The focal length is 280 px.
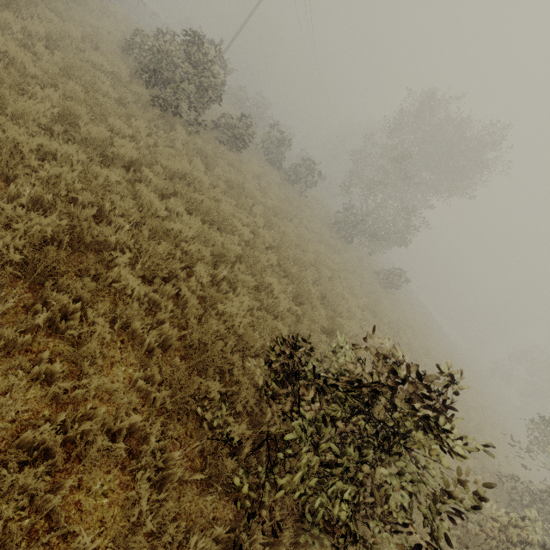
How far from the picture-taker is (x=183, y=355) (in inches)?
176

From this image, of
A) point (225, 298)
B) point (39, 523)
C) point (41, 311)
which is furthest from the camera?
point (225, 298)

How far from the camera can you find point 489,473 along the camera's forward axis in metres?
10.5

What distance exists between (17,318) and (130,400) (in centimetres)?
156

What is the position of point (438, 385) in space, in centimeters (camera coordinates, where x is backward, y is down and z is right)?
(-319, 128, 190)

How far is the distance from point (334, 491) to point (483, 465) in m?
12.5

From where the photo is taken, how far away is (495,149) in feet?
67.7

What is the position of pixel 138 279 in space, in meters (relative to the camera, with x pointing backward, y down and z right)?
(-4.41, 0.08, -2.18)

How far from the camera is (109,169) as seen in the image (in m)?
5.88

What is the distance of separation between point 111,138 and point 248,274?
16.1 ft

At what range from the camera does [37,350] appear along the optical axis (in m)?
3.10

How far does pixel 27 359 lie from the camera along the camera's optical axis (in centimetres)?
287

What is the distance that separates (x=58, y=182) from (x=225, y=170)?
7795 millimetres

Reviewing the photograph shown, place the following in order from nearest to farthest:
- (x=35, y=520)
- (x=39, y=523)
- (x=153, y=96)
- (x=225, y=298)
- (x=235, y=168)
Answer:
(x=35, y=520) < (x=39, y=523) < (x=225, y=298) < (x=153, y=96) < (x=235, y=168)

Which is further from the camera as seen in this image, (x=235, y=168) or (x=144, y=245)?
(x=235, y=168)

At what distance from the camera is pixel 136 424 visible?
3.15 m

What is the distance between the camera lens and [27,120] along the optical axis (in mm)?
4906

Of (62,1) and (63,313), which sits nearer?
(63,313)

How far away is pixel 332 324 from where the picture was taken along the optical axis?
28.0 ft

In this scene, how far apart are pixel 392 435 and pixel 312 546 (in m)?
1.72

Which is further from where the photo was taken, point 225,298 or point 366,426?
point 225,298
